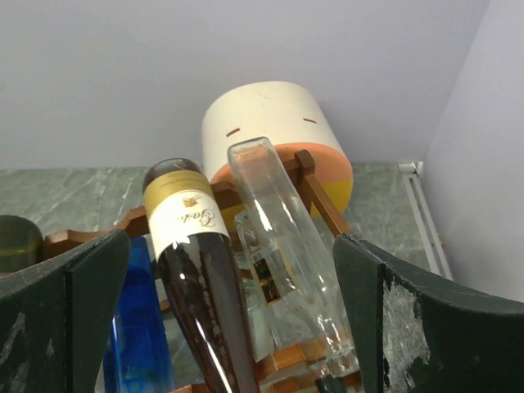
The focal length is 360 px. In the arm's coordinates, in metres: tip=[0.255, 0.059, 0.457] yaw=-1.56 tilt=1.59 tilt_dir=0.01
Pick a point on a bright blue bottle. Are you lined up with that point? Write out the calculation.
Bright blue bottle: pixel (137, 370)
Spot straight below the gripper: (254, 367)
Offset right in the image ≈ -0.123 m
Offset up in the image ≈ 0.017 m
Image right, in the arm's axes = (cos(yaw), sin(yaw)) = (cos(-1.56), sin(-1.56)) = (0.011, -1.000)
Image up, in the arm's axes = (-sin(yaw), cos(yaw)) = (1.000, 0.011)
Move = offset right × image right + offset up × image up = -0.123 × (0.011, -1.000) + 0.017 × (1.000, 0.011) = (0.016, 0.123) m
New position = tip + move = (0.255, 0.059) + (0.016, 0.123) = (0.271, 0.182) m
Distance to move = √(0.016² + 0.123²) = 0.124 m
Lined up (within 0.02 m)? 0.124 ≥ 0.02, so no
